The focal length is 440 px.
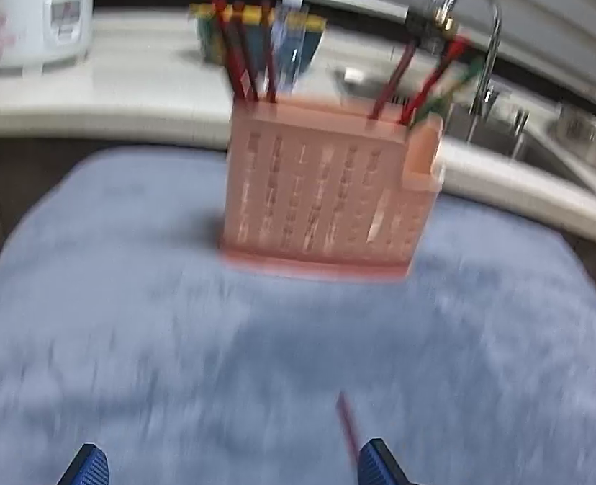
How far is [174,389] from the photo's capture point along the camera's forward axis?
0.266 metres

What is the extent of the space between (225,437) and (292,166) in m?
0.206

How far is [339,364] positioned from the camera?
1.030 feet

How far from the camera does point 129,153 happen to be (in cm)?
56.8

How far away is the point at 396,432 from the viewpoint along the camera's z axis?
271mm

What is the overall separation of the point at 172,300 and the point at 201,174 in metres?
0.241

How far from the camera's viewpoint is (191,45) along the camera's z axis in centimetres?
102.6

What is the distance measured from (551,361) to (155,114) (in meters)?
0.553

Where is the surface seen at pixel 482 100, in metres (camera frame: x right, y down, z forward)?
(0.473, -0.374, 1.023)

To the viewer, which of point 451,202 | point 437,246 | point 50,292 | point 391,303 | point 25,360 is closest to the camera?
point 25,360

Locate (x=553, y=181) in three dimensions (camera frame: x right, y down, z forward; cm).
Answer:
(48.1, -13.5, 73.0)

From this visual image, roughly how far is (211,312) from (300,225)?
106 millimetres

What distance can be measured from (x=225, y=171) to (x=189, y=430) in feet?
1.215

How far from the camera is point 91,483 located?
0.294ft

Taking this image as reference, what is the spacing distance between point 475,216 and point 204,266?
398 mm

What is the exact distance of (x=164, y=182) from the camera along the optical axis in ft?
1.652

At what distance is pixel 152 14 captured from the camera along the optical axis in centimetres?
105.6

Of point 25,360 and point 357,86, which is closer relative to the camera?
point 25,360

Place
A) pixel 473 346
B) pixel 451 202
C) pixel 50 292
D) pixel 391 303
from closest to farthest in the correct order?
1. pixel 50 292
2. pixel 473 346
3. pixel 391 303
4. pixel 451 202

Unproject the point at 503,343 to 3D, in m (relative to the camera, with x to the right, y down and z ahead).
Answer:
(0.189, 0.082, 0.364)

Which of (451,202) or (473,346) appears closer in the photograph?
(473,346)

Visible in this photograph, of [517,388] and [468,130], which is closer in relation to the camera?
[517,388]

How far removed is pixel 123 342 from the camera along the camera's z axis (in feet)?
0.950
